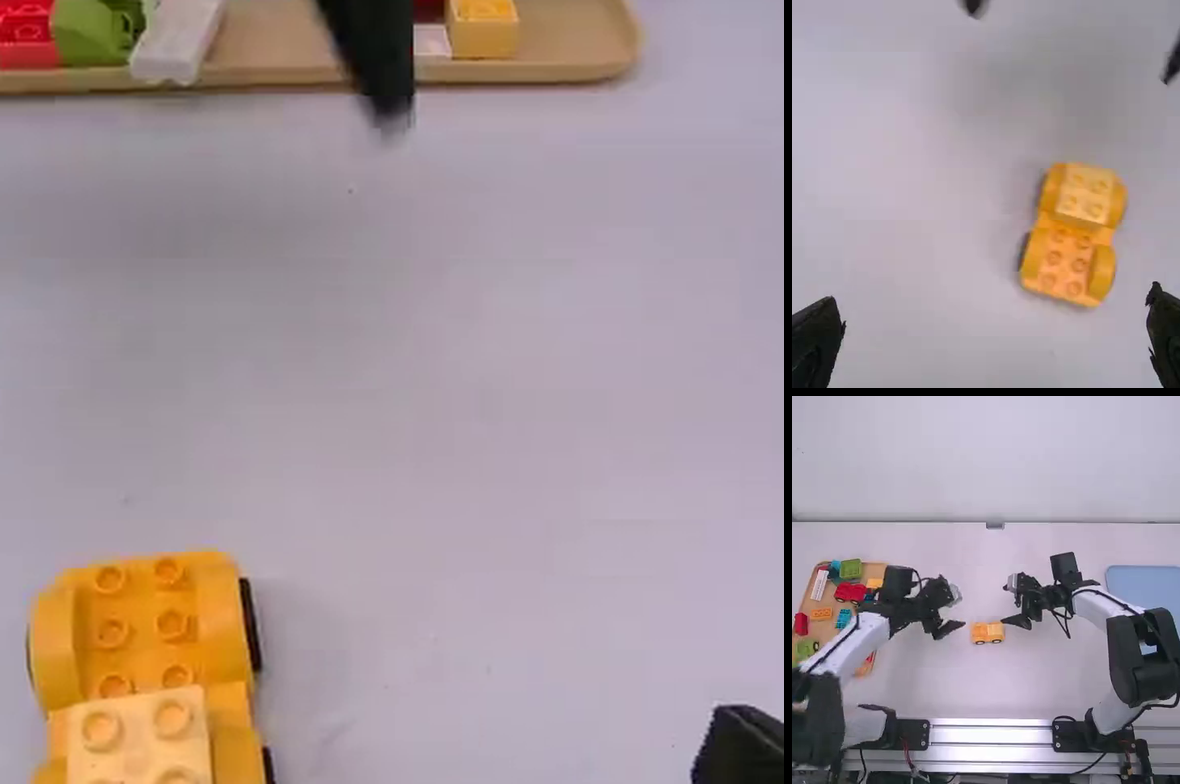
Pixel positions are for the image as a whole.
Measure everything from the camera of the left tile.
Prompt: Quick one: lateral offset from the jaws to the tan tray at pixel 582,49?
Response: right 0.139 m

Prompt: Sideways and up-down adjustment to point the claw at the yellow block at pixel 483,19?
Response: right 0.081 m / up 0.100 m

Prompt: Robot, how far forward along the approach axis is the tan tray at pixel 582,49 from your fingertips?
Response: roughly 0.411 m

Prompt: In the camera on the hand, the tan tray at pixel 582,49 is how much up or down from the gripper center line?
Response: up 0.087 m

